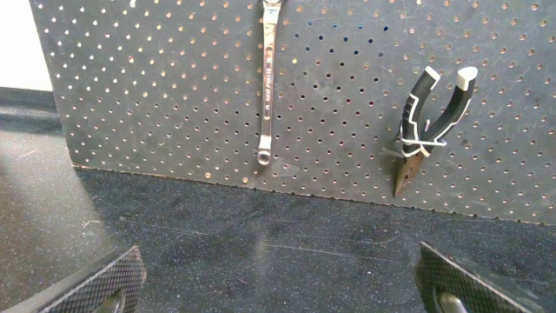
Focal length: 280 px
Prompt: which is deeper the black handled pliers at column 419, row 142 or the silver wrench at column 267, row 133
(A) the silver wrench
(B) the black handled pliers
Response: (A)

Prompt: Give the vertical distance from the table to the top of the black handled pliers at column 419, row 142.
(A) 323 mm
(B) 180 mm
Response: (B)

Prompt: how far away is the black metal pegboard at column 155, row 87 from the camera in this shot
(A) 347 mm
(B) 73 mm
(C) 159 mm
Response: (A)

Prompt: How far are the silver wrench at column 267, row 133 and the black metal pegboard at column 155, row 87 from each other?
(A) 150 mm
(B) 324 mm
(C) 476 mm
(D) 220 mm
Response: (A)

